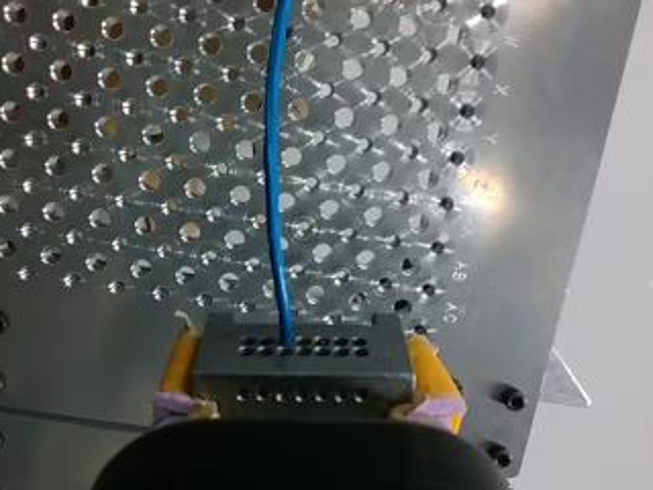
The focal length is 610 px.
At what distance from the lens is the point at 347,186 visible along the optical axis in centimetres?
27.0

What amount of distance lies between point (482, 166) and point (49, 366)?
8.52 inches

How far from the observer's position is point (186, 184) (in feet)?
0.874

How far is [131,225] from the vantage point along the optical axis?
269 millimetres

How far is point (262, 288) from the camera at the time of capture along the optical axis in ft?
0.911

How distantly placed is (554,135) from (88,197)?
0.664 ft

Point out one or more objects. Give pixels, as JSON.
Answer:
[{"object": "connector", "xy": [300, 372]}, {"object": "blue cable", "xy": [274, 184]}]

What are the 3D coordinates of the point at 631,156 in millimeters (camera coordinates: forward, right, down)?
(281, 135, -39)

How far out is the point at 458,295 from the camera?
0.925ft

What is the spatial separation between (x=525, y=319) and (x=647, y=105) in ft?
0.346

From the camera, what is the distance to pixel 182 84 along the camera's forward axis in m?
0.258

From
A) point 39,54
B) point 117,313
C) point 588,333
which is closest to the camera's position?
point 39,54

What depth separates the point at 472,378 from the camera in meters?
0.291

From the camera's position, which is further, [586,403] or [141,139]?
[586,403]

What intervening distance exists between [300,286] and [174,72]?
107 millimetres

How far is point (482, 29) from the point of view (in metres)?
0.259

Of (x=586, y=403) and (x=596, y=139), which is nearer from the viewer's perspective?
(x=596, y=139)

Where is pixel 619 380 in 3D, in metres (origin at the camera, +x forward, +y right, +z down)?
(0.313, 0.146, 0.068)
